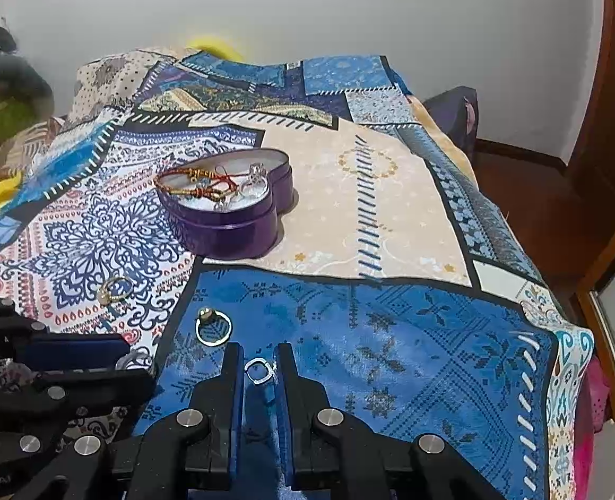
By my estimate, the patterned bedspread seen at (x=395, y=347) is 5.4 inches from the camera.
Out of the spot at (x=384, y=304) and the spot at (x=315, y=431), closest to the camera is the spot at (x=315, y=431).
The spot at (x=378, y=427) sits 4.6 inches from the camera.
The direct distance between the patterned bedspread seen at (x=395, y=347) and the spot at (x=384, y=304) works out to 1.2 inches.
From the camera, the spot at (x=39, y=31) is more distant than the spot at (x=435, y=311) by 31.5 inches.
